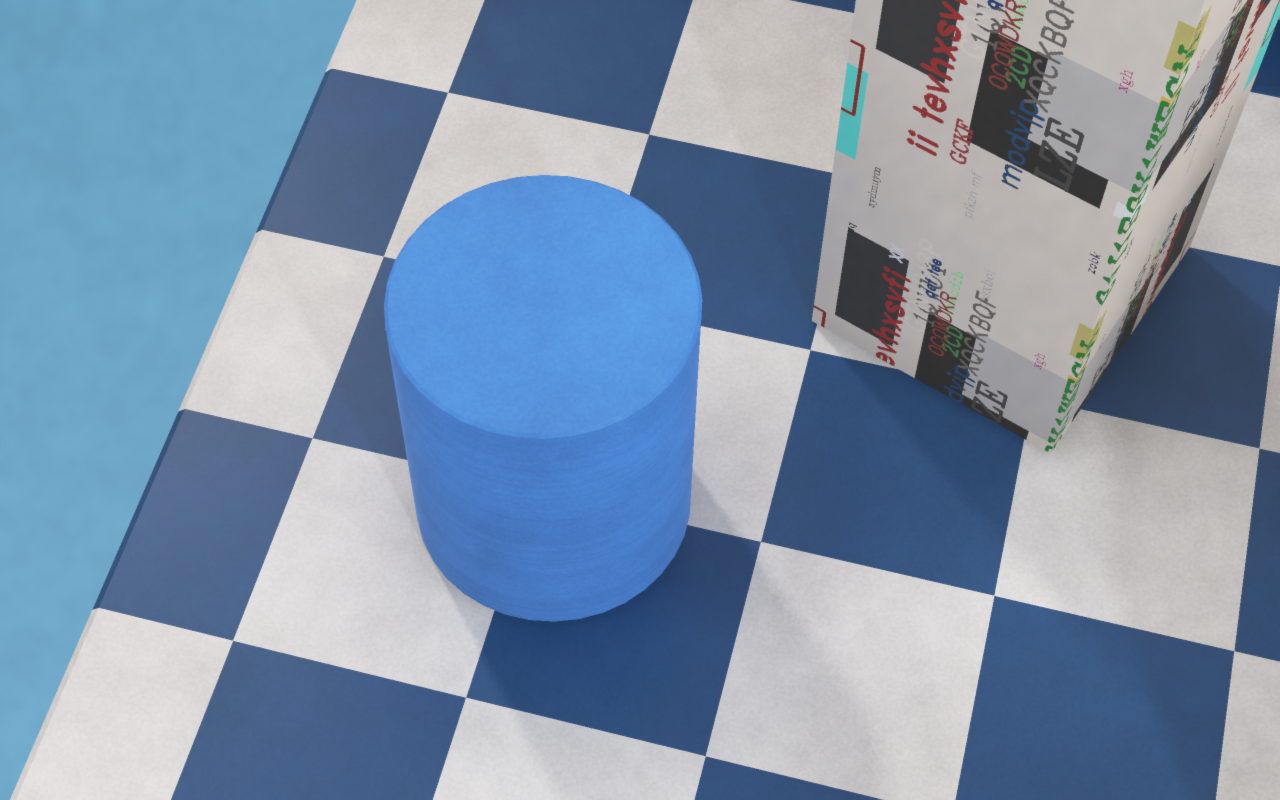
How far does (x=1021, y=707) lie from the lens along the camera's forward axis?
0.463 metres

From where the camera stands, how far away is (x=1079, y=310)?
449 millimetres

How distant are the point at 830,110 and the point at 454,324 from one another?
0.546 ft

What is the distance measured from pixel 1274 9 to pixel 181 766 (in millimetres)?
276

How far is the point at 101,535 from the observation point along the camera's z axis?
1.492 metres

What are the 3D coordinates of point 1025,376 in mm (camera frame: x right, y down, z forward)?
(85, -5, 479)

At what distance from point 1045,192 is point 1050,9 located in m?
0.049

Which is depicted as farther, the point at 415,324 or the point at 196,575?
the point at 196,575

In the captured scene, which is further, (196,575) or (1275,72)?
(1275,72)

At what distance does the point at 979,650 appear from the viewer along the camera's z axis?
470 mm

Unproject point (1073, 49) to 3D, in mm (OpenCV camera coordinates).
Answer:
(79, -64, 393)

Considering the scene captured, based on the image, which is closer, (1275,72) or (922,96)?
(922,96)

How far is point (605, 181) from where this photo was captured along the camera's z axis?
53.6cm

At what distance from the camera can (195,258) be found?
1.615 m

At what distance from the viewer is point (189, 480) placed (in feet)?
1.610

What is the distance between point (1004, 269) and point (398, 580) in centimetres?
14.8

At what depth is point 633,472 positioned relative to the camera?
1.403 feet

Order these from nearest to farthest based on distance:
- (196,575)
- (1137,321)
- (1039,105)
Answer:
(1039,105)
(196,575)
(1137,321)

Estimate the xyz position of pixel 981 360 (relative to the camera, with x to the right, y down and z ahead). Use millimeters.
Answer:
(76, -9, 484)

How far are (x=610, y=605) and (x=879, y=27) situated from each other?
0.139 m

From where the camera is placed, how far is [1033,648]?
18.53 inches

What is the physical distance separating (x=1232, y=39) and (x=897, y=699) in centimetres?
15.4

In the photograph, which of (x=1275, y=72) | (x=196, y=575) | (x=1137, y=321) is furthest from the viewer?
(x=1275, y=72)
